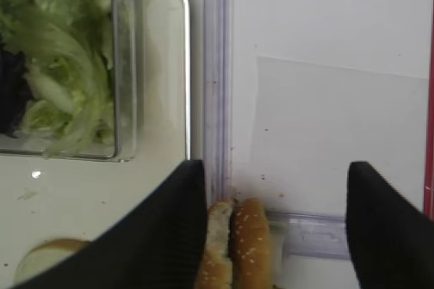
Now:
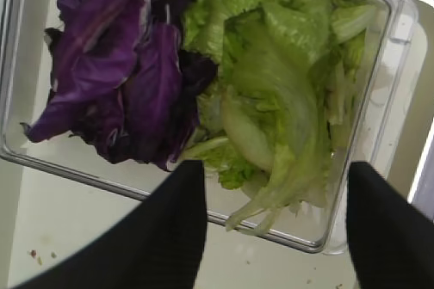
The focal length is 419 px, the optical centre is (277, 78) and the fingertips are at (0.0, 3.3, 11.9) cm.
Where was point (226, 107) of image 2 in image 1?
[32, 73]
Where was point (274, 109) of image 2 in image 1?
[61, 65]
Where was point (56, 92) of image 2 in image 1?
out of view
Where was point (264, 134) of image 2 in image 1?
[63, 86]
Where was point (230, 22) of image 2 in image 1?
[5, 8]
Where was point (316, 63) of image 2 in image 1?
[73, 24]
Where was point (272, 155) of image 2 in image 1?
[71, 100]
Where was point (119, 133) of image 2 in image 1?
out of view
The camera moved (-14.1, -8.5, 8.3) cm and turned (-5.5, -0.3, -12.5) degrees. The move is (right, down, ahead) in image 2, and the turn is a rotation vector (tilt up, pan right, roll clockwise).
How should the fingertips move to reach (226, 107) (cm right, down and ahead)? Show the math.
Match in image 1: (32, 73)
Lens distortion: small
Without the rotation = (32, 73) rotated by (5.5, 0.3, 12.5) degrees = (43, -20)
Disparity in x = 43 - 226 = -183 px
Pixels from centre = 43 - 277 = -234 px
Depth = (focal length · move right - pixels from centre · move ahead) / disparity = (419 · (-14.1) - (-234) · 8.3) / (-183) = (-5907.9 - (-1942.2)) / (-183) = -3965.7 / (-183) = 21.7 cm
Right of the camera = (x - centre x) · depth / focal length = (226 - 277) · 21.7 / 419 = -2.6 cm
Down from the camera = (y - centre y) · depth / focal length = (107 - 78) · 21.7 / 419 = 1.5 cm
Offset = (right, down, depth) - fingertips = (-2.6, 1.5, 21.7) - (0.0, 3.3, 11.9) = (-2.6, -1.8, 9.8) cm
Would closing now pinch that exact spot? no
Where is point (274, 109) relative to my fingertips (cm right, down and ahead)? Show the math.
Match in image 1: (61, 65)
Lens distortion: small
Without the rotation = (61, 65) rotated by (5.5, 0.3, 12.5) degrees = (73, -22)
Disparity in x = 73 - 274 = -201 px
Pixels from centre = 73 - 277 = -204 px
Depth = (focal length · move right - pixels from centre · move ahead) / disparity = (419 · (-14.1) - (-204) · 8.3) / (-201) = (-5907.9 - (-1693.2)) / (-201) = -4214.7 / (-201) = 21.0 cm
Right of the camera = (x - centre x) · depth / focal length = (274 - 277) · 21.0 / 419 = -0.2 cm
Down from the camera = (y - centre y) · depth / focal length = (109 - 78) · 21.0 / 419 = 1.6 cm
Offset = (right, down, depth) - fingertips = (-0.2, 1.6, 21.0) - (0.0, 3.3, 11.9) = (-0.2, -1.7, 9.1) cm
Would closing now pinch that exact spot? no
